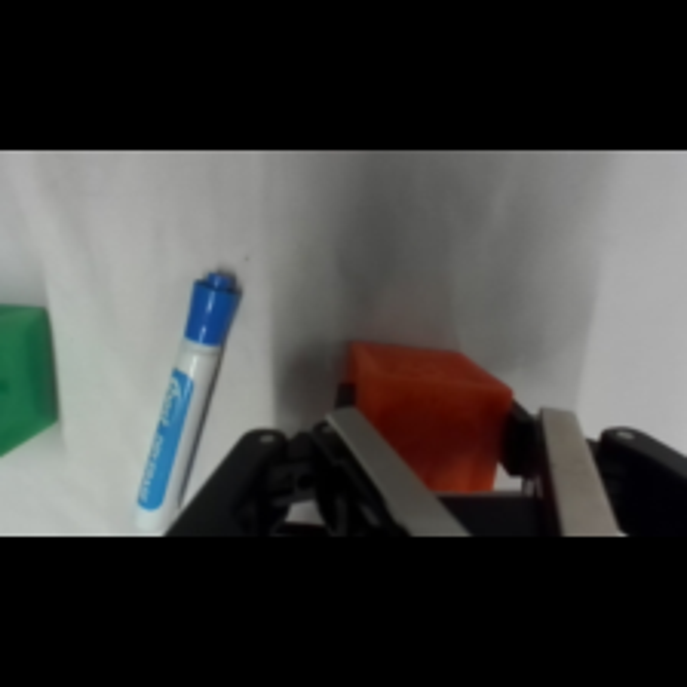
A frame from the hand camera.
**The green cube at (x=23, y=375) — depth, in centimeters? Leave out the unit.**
15.2

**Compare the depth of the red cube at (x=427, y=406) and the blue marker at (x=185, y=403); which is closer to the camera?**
red cube

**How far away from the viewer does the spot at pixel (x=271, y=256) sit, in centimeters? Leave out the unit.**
15.9

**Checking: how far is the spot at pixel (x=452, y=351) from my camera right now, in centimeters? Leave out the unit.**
17.1

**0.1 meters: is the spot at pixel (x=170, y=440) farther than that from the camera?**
Yes.

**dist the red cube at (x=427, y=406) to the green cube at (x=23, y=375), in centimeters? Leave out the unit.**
16.2

